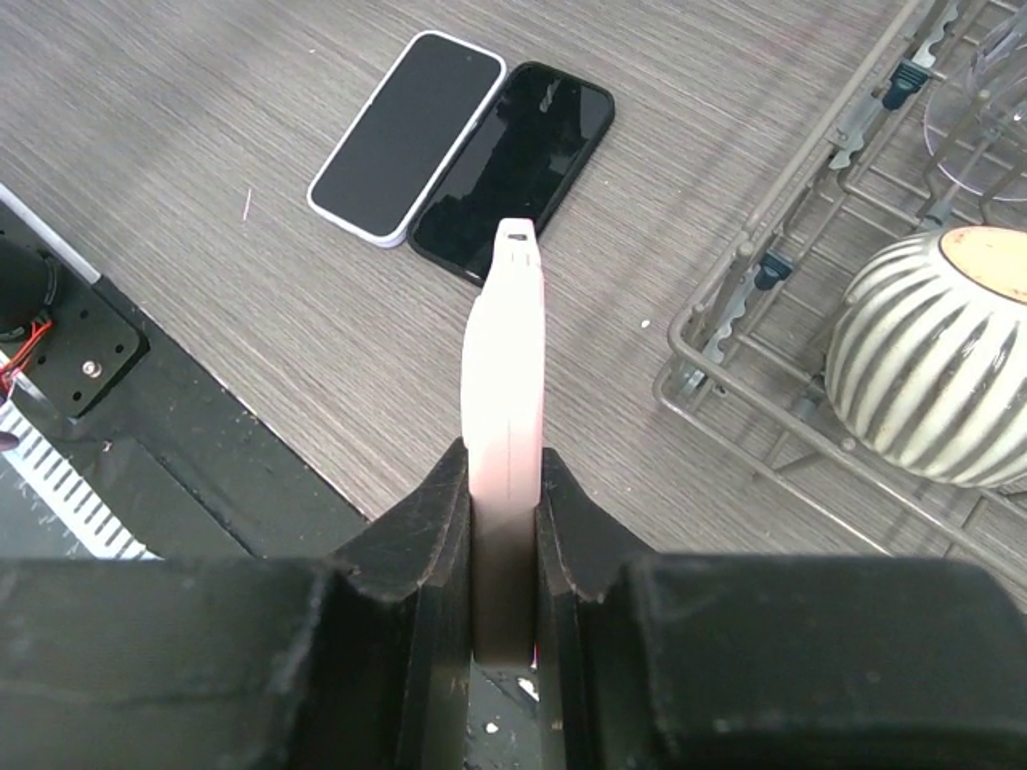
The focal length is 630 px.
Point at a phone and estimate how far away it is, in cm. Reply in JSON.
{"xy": [422, 111], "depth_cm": 40.8}
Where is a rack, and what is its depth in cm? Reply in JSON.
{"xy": [860, 185], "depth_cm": 36.6}
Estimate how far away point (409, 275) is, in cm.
39.3
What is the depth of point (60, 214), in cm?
44.5
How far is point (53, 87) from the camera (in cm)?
47.4
